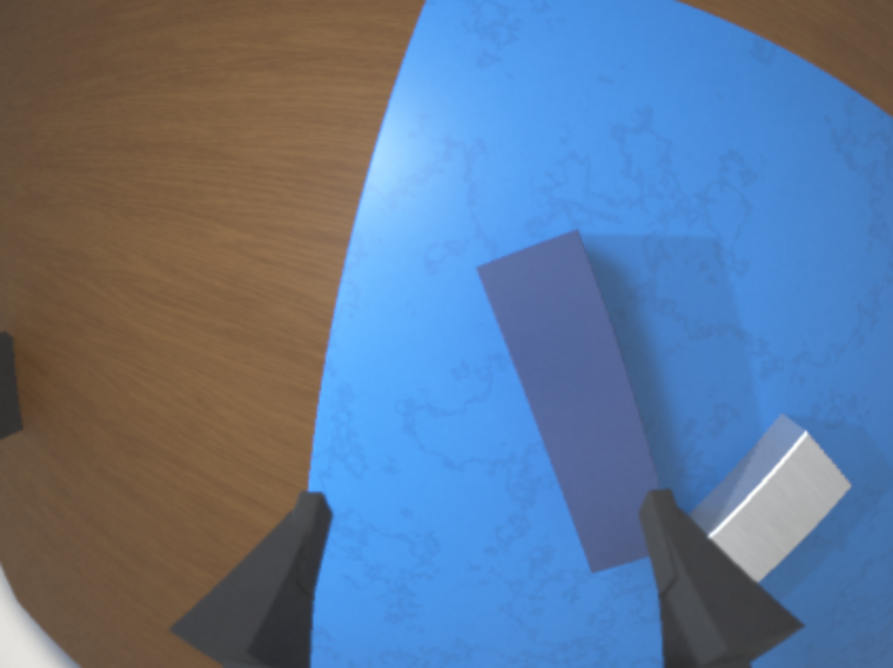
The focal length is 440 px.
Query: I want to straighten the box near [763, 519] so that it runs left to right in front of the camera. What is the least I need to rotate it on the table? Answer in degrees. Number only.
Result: 54
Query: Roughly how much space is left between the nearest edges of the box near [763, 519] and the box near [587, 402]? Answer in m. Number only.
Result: 0.025
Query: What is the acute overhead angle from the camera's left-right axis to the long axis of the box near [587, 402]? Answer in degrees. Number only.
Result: 67
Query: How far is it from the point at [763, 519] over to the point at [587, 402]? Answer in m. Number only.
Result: 0.170
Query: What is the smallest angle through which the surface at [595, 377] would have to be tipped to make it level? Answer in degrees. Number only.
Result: 0
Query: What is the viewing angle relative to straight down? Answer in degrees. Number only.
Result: 16
